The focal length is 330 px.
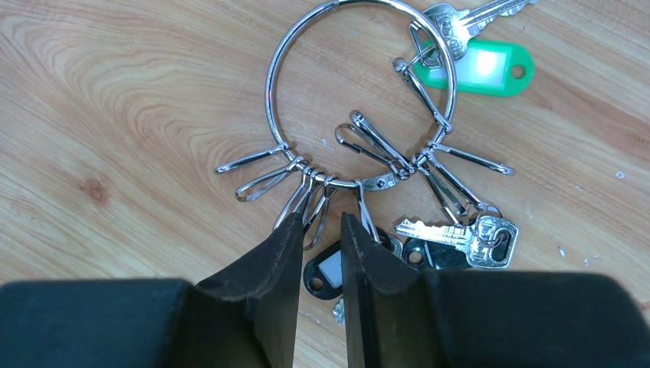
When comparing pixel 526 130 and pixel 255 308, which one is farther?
pixel 526 130

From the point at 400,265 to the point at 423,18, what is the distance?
0.107m

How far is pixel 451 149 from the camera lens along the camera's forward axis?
146 millimetres

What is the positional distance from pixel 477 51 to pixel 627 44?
58 mm

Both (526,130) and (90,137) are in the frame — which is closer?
(526,130)

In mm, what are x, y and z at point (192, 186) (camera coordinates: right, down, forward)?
(-65, 2, 166)

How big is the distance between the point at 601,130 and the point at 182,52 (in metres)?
0.190

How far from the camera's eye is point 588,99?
13.7 centimetres

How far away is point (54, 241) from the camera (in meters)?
0.182

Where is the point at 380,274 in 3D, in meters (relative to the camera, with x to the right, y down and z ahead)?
(0.014, 0.022, 0.080)

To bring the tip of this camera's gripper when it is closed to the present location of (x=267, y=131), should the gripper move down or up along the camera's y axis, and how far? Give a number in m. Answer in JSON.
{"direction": "up", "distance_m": 0.042}

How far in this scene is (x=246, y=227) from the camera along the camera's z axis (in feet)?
0.543

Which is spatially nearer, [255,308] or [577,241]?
[255,308]

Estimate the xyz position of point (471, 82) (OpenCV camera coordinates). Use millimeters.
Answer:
(64, -43, 140)

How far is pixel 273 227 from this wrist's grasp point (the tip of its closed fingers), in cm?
2.2

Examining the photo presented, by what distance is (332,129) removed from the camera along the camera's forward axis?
0.153m

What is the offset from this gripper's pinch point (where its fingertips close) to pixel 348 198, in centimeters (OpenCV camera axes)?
(1.9, -1.0, 0.7)

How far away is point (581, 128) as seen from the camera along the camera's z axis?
0.139m

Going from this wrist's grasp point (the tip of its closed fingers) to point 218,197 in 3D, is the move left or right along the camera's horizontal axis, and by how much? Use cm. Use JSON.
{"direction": "left", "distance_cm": 4.6}

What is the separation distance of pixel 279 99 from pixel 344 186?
0.167ft

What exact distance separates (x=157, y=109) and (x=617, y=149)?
210mm

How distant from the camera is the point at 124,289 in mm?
34

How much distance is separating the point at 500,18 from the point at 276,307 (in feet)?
0.471

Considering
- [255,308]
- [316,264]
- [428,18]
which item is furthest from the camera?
[316,264]

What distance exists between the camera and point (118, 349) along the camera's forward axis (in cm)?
3.0

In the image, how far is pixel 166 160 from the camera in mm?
166

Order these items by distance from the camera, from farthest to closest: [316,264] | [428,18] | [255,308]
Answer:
[316,264], [428,18], [255,308]
